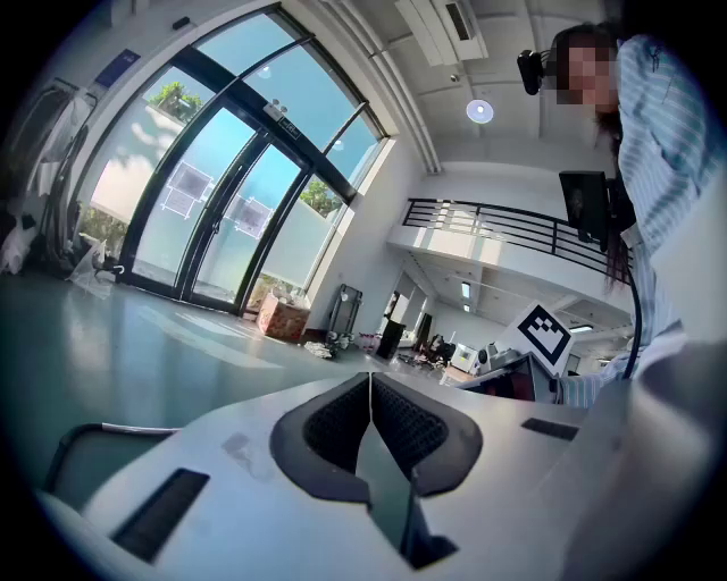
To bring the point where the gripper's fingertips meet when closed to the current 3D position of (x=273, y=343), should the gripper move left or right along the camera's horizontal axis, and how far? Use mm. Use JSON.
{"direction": "left", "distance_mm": 1236}

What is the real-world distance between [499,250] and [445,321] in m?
5.47

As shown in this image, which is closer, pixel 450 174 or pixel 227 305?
pixel 227 305

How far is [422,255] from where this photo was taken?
4.48 m

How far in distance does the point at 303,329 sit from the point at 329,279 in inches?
36.92

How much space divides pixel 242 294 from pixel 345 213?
7.109ft

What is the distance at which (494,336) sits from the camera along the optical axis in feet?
19.88

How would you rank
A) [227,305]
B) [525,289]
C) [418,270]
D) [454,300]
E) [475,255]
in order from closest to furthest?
[227,305] → [475,255] → [525,289] → [418,270] → [454,300]

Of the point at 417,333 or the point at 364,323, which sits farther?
the point at 417,333

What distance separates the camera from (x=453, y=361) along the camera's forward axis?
3.05 metres

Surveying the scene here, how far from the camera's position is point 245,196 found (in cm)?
173.8

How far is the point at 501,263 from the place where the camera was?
7.908 ft

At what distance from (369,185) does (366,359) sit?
3.29m

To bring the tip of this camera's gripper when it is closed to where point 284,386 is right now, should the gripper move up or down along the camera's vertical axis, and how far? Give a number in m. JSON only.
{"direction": "down", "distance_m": 0.784}

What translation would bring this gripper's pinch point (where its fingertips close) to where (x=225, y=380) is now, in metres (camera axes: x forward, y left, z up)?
(0.841, 1.070, -0.611)

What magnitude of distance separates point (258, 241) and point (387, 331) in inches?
146.57

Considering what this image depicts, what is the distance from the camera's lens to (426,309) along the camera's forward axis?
765.2 centimetres

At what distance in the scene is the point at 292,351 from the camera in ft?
6.65

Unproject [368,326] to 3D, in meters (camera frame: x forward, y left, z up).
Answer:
(4.273, 0.047, -0.910)

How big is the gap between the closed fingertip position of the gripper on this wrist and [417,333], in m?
8.10

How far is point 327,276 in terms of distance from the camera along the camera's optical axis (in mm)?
2842

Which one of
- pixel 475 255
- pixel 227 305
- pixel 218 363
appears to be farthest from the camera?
pixel 475 255

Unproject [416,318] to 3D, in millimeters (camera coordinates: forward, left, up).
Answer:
(7405, -2024, -1244)

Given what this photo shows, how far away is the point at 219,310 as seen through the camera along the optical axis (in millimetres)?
1869

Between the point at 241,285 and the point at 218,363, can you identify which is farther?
the point at 241,285

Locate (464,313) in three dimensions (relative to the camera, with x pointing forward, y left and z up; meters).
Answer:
(7.040, -4.136, -1.044)

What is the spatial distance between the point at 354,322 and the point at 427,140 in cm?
455.4
